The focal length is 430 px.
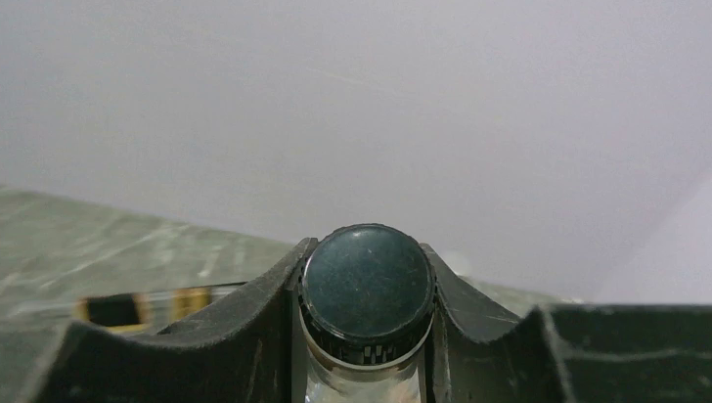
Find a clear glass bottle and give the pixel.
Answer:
[366, 294]

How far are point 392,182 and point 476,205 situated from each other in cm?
13.6

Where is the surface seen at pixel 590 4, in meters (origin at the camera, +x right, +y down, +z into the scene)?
(0.258, -0.217, 0.446)

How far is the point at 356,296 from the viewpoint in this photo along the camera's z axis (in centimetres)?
10.4

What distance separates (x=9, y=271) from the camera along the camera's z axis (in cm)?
57.3

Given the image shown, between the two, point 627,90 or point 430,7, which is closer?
point 430,7

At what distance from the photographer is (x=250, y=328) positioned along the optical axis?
0.248 ft

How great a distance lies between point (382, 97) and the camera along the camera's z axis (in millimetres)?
543

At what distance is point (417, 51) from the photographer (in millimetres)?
501

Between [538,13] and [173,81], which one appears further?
[173,81]

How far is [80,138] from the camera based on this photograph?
2.035 feet

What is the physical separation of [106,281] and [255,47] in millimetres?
370

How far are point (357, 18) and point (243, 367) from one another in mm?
479

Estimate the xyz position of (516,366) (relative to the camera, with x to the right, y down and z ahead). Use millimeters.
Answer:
(17, 17, 42)

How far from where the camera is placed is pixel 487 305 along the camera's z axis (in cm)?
8.6

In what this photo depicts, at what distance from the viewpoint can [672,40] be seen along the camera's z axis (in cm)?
45.8

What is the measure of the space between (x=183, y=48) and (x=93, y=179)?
0.274 meters

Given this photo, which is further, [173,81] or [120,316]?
[173,81]
